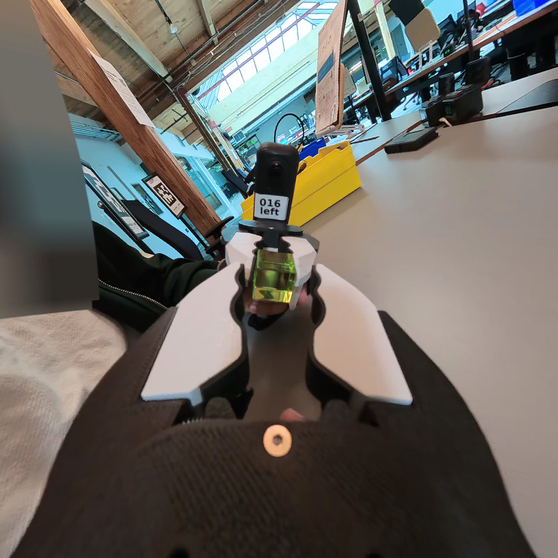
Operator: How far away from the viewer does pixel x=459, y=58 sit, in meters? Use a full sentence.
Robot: Measured from the camera, pixel x=459, y=58 is 1.747 m away.
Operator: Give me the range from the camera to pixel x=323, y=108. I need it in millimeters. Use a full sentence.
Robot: The range from the camera to pixel x=323, y=108 is 1160 mm.
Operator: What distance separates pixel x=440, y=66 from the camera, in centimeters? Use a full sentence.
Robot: Looking through the camera, pixel x=440, y=66 is about 185.7 cm away.
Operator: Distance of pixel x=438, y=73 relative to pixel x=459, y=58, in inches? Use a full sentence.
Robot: Measured in 3D, the distance from pixel x=459, y=58 to pixel x=438, y=73 is 11.3 in.
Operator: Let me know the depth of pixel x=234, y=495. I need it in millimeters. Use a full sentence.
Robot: Pixel x=234, y=495 has a depth from the camera of 43 mm.
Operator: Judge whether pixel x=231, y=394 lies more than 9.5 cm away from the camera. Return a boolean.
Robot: false
